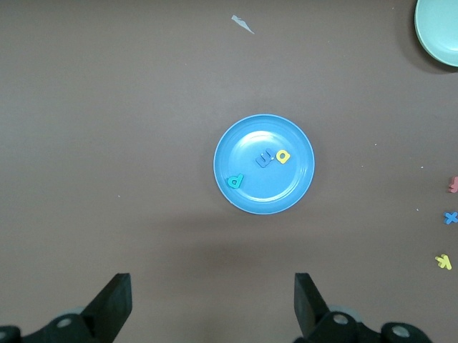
Operator: In which direction and by how much should the end effector translate sideways to align with the blue plate at <286, 186>? No need to be exact.
Robot: Right: 0.12 m
Operator: How far must the end effector move forward until its tips are level with the blue plate at <286, 186>? No need to be exact.
Robot: 0.40 m
